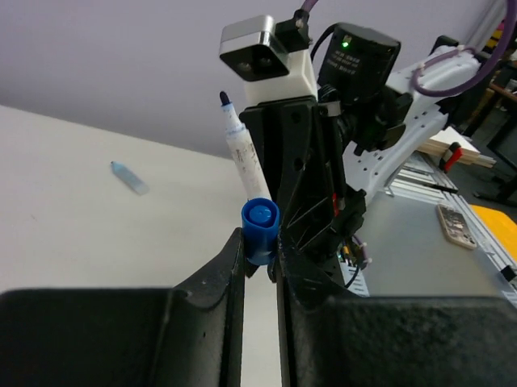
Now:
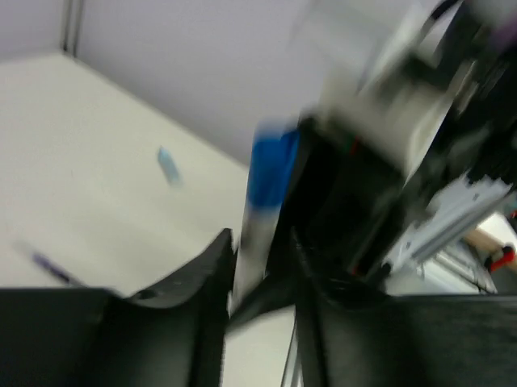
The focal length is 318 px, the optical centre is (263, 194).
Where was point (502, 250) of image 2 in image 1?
[450, 148]
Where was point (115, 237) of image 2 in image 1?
[104, 261]
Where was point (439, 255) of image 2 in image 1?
[400, 174]
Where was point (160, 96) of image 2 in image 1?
[89, 110]
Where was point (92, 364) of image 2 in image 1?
on the gripper
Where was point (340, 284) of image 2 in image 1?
on the gripper
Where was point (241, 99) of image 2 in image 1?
[173, 88]
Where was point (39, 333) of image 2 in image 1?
on the gripper
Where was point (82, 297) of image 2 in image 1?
on the gripper
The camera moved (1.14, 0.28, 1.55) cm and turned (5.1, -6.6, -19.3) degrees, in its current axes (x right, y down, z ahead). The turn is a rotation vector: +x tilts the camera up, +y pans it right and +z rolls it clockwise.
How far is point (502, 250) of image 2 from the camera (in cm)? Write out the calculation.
Same point in image 1: (450, 148)
Lens distortion: small
Corrected for the turn = (450, 148) rotated by (-5.1, 6.6, 19.3) degrees = (503, 249)
Shift in x = 503 - 502 = 1 px, too small to triangulate
Depth ~ 97.2 cm
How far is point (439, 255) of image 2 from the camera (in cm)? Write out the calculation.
Same point in image 1: (400, 174)
Lens distortion: small
Corrected for the turn = (400, 174) rotated by (-5.1, 6.6, 19.3) degrees = (440, 257)
Shift in y = 257 - 255 = 2 px, too small to triangulate
Depth ~ 89.6 cm
